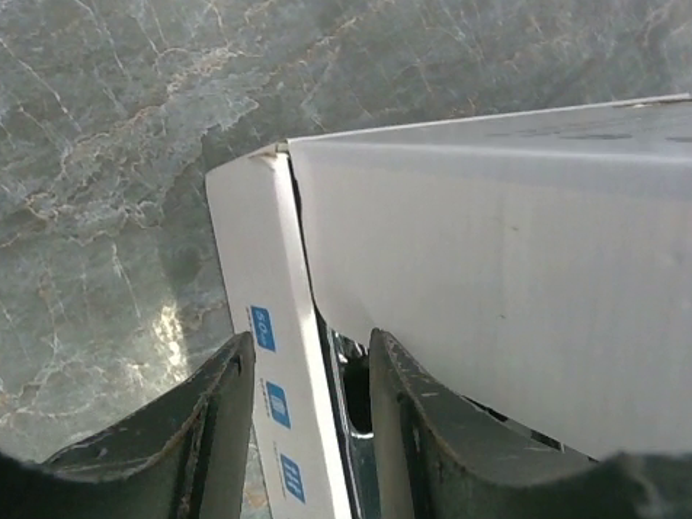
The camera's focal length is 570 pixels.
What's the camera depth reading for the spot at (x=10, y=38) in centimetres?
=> 18.3cm
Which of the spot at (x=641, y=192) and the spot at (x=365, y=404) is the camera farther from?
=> The spot at (x=365, y=404)
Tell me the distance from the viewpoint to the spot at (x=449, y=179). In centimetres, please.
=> 12.3cm
